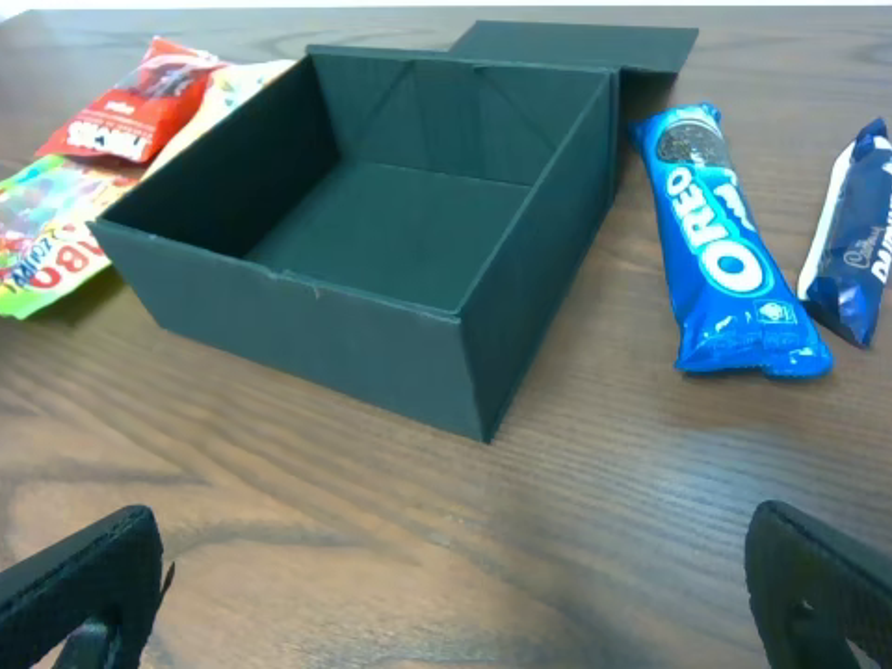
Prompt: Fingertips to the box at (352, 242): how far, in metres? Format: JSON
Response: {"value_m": 0.289}

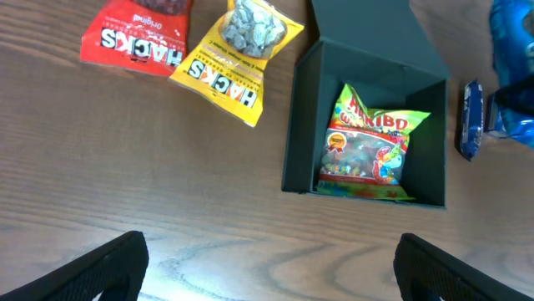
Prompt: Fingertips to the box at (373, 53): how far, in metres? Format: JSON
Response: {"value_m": 0.315}

